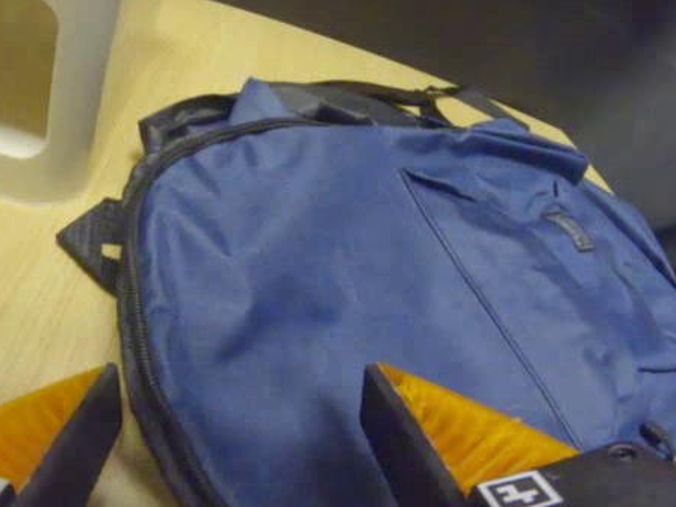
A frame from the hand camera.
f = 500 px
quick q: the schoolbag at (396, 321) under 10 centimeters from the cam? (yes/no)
No.
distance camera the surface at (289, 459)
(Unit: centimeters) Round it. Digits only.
16
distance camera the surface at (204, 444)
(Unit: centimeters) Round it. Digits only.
15
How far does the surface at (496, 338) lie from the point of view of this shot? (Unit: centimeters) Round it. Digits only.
23
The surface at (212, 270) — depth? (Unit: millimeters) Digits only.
208
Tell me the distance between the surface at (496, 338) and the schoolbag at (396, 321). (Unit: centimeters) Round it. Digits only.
5
